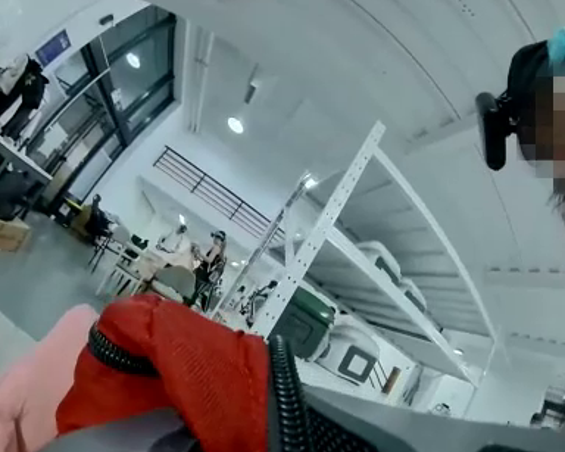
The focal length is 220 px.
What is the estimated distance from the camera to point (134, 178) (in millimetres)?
5039

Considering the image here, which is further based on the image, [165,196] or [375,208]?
[165,196]

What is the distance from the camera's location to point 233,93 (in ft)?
15.036

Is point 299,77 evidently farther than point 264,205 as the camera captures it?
No

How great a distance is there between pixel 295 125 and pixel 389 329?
4.276 m

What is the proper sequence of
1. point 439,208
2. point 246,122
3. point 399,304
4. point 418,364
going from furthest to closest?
point 246,122 > point 439,208 > point 418,364 > point 399,304

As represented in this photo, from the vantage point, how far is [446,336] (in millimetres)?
1620

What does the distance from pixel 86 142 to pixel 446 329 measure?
19.458 ft

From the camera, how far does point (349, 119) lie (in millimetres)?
1818

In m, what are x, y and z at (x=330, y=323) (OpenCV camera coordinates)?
(0.186, 0.363, 0.776)

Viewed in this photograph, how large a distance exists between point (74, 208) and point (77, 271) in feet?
6.335

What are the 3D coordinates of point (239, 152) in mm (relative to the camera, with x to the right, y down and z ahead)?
(-1226, -2152, 6402)

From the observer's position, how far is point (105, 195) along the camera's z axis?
4187 millimetres

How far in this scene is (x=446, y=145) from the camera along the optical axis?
1.365 meters

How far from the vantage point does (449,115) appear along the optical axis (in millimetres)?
1315

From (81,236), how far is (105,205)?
105.7 centimetres

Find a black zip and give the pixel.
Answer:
(278, 442)

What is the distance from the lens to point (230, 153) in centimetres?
633.0
